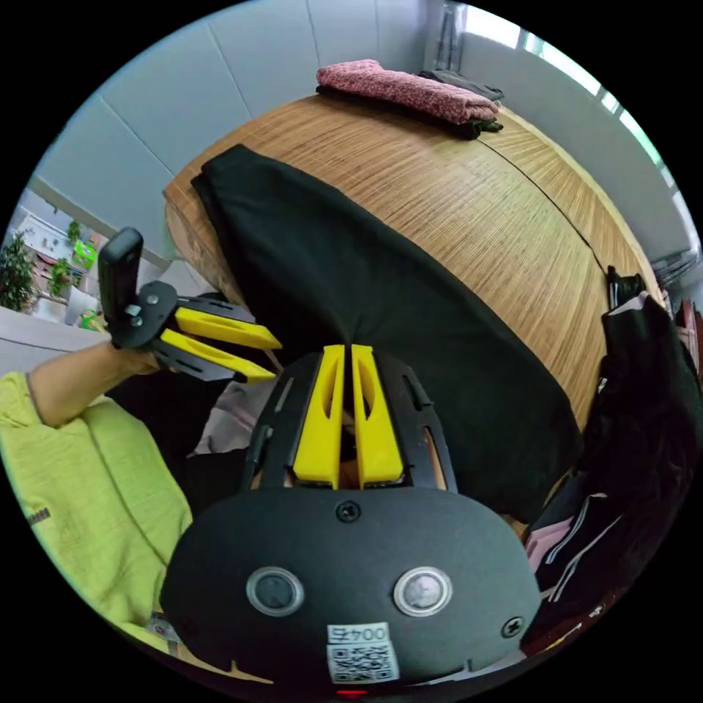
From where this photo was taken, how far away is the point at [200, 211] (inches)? The camera is 14.4 in from the point at [200, 211].
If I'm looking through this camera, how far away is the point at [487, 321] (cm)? Somewhere near 27.1 cm.
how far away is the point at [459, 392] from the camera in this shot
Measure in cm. The depth is 25.5 cm.
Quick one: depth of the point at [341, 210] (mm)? About 299 mm.
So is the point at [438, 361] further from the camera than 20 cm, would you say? yes
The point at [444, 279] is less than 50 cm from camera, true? yes
